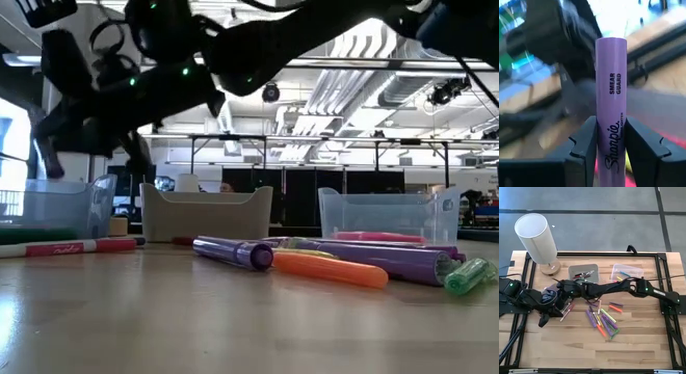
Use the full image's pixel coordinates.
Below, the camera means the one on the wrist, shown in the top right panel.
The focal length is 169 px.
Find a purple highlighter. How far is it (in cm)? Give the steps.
Pixel: (610, 98)
Edges: (597, 112), (626, 111)
Apparent size = √((626 - 597)² + (112 - 111)²) = 29 px
Real size ≈ 1.6 cm
Depth = focal length · real size / apparent size = 169 · 1.6 / 29 = 9.3 cm
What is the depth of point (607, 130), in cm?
9.1
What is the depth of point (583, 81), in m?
0.290
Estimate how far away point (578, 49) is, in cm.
24.2
